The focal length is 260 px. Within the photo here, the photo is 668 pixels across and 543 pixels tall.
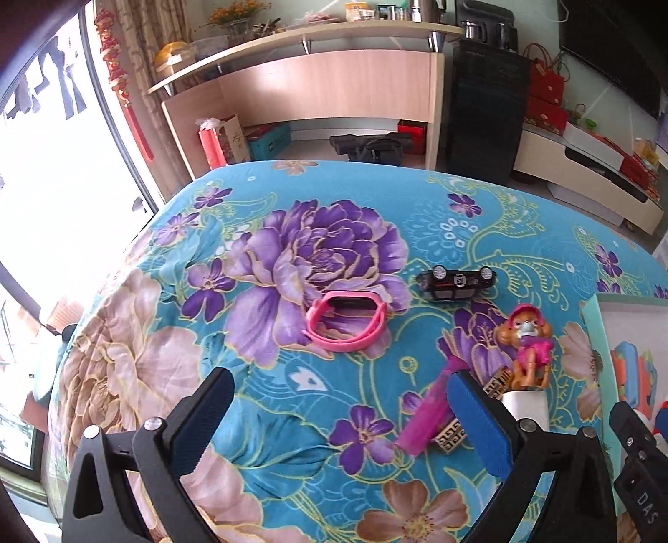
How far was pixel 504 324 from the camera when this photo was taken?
0.186m

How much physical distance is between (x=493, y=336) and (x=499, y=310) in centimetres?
2.8

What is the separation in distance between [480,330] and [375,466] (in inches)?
5.47

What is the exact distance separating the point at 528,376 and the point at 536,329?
1.84 inches

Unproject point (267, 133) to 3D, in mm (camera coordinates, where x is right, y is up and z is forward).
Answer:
(-417, 940, 1242)

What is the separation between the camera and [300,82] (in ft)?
3.264

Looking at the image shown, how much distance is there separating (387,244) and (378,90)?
1.197 meters

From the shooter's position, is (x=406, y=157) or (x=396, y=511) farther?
(x=406, y=157)

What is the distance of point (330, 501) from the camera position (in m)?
0.128

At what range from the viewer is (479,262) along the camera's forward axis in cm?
23.2

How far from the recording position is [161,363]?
0.647 ft

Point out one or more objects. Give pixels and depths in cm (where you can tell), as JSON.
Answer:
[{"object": "glossy black car", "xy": [457, 282], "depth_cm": 19.2}, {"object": "pink band", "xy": [344, 320]}]

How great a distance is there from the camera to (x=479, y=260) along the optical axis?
0.233 m

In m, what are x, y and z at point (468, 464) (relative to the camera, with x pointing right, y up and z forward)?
(0.091, -0.119, 0.134)

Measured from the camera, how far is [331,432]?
0.521 ft

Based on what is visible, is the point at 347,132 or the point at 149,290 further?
the point at 347,132

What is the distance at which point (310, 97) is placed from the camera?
1068 mm
